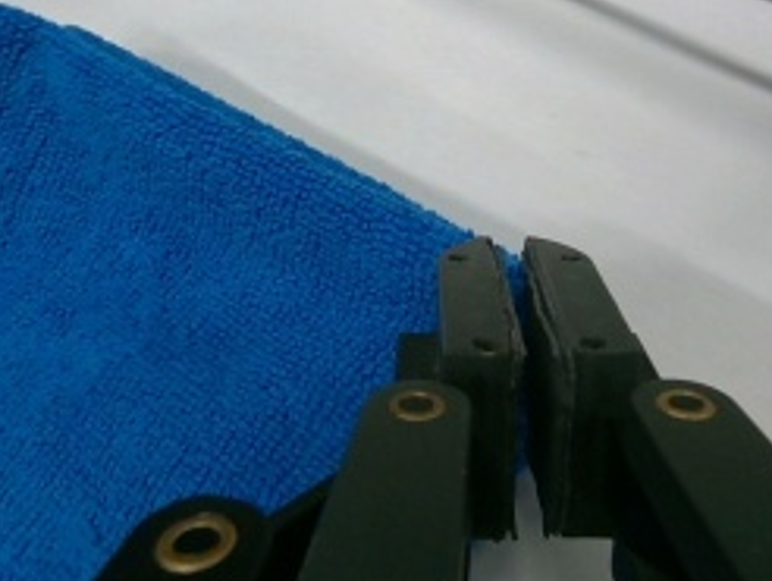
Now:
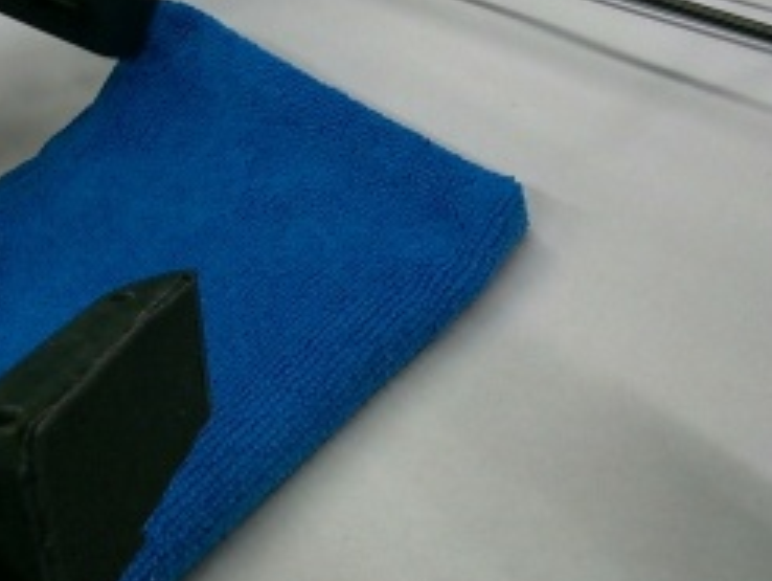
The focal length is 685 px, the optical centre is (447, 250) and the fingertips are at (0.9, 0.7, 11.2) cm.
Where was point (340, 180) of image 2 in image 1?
[304, 291]
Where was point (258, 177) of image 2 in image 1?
[176, 286]
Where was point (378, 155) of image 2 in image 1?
[355, 256]
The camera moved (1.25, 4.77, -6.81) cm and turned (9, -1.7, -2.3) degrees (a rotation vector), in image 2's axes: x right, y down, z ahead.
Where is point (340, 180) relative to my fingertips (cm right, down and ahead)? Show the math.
Match in image 1: (304, 291)
Lens distortion: small
Corrected for the turn = (304, 291) rotated by (-9, 1.7, 2.3) degrees = (319, 395)
Disparity in y = 395 - 180 = 215 px
Pixels from centre = 395 - 250 = 145 px
Depth = (focal length × move down - pixels from centre × move ahead) / disparity = (685 × 4.77 - 145 × (-6.81)) / 215 = (3267.45 - (-987.45)) / 215 = 4254.9 / 215 = 19.8 cm
Right of the camera = (x - centre x) × depth / focal length = (340 - 447) × 19.8 / 685 = -3.1 cm
Down from the camera = (y - centre y) × depth / focal length = (180 - 250) × 19.8 / 685 = -2.0 cm
From the fingertips = (right, down, depth) - fingertips = (-3.1, -2.0, 19.8) - (0.9, 0.7, 11.2) = (-4.0, -2.7, 8.6) cm
Would the fingertips close on that exact spot? no
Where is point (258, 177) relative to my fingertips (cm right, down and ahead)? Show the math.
Match in image 1: (176, 286)
Lens distortion: small
Corrected for the turn = (176, 286) rotated by (-9, 1.7, 2.3) degrees = (191, 384)
Disparity in y = 384 - 177 = 207 px
Pixels from centre = 384 - 250 = 134 px
Depth = (focal length × move down - pixels from centre × move ahead) / disparity = (685 × 4.77 - 134 × (-6.81)) / 207 = (3267.45 - (-912.54)) / 207 = 4179.99 / 207 = 20.2 cm
Right of the camera = (x - centre x) × depth / focal length = (258 - 447) × 20.2 / 685 = -5.6 cm
Down from the camera = (y - centre y) × depth / focal length = (177 - 250) × 20.2 / 685 = -2.2 cm
From the fingertips = (right, down, depth) - fingertips = (-5.6, -2.2, 20.2) - (0.9, 0.7, 11.2) = (-6.5, -2.9, 9.0) cm
Would the fingertips close on that exact spot? no
